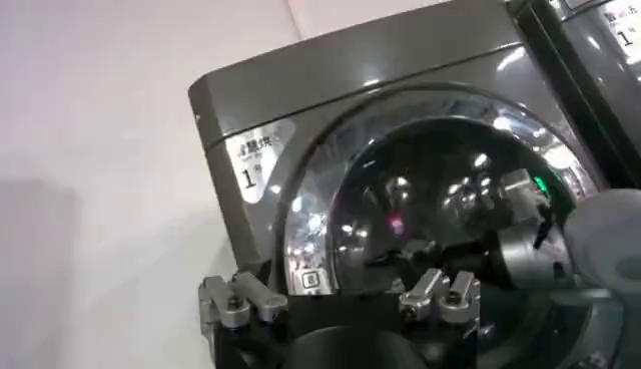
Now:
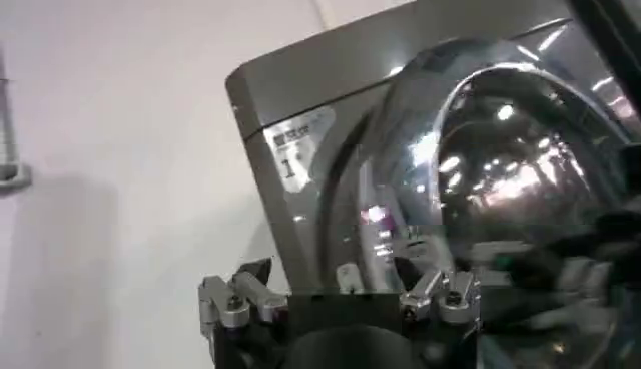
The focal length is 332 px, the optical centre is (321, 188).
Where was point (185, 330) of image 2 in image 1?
[149, 338]
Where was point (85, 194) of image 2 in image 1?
[47, 196]
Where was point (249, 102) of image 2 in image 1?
[211, 111]
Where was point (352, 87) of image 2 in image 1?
[313, 100]
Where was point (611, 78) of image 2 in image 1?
[555, 105]
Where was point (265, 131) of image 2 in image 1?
[227, 141]
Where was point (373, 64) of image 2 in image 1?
[334, 79]
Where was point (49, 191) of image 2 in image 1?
[7, 192]
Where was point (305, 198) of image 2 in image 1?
[265, 208]
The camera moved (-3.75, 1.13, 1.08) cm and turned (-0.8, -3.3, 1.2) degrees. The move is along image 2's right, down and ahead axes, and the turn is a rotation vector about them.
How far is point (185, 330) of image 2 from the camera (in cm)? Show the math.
Same point in image 1: (149, 338)
Lens distortion: small
Without the rotation = (149, 338) rotated by (0.8, 3.3, -1.2) degrees = (177, 332)
Shift in x = 177 - 185 = -8 px, too small to triangulate
Depth ≈ 122.3 cm
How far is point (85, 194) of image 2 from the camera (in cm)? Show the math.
Same point in image 1: (47, 196)
Lens distortion: small
Without the rotation = (47, 196) rotated by (0.8, 3.3, -1.2) degrees = (78, 196)
Shift in x = 78 - 85 = -7 px, too small to triangulate
Depth ≈ 133.8 cm
